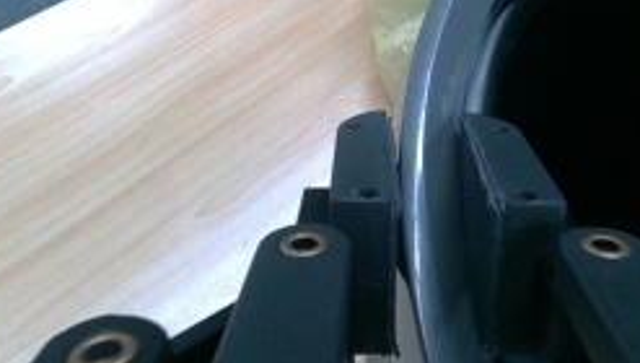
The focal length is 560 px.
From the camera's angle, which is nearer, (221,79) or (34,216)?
(34,216)

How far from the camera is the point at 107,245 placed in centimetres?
38.3

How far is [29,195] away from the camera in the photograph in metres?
0.394

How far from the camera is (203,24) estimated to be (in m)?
0.470

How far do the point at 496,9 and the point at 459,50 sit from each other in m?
0.028

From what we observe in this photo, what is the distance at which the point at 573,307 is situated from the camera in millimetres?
67

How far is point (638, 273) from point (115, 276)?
1.163 ft

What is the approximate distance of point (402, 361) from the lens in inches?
3.54

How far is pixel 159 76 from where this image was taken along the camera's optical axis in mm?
445

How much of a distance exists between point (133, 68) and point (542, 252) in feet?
1.366

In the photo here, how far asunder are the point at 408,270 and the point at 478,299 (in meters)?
0.012

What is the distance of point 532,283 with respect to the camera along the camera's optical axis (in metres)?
0.080

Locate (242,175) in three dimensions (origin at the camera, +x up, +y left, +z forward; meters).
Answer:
(0.005, 0.054, 0.413)

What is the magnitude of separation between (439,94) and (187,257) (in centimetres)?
30.7

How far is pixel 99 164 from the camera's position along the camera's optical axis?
0.408 meters

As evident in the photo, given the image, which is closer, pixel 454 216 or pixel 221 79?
pixel 454 216

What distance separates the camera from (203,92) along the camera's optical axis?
17.39 inches

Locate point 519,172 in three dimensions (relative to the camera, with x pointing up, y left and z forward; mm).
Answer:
(1, -31, 84)

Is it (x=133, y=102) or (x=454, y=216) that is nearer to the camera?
(x=454, y=216)

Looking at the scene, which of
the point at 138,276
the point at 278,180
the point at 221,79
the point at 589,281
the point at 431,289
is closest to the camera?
the point at 589,281

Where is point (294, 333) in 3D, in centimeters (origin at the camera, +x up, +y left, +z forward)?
(-1.6, 0.3, 6.2)

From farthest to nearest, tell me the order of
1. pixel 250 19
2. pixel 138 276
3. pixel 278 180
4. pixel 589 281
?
pixel 250 19
pixel 278 180
pixel 138 276
pixel 589 281
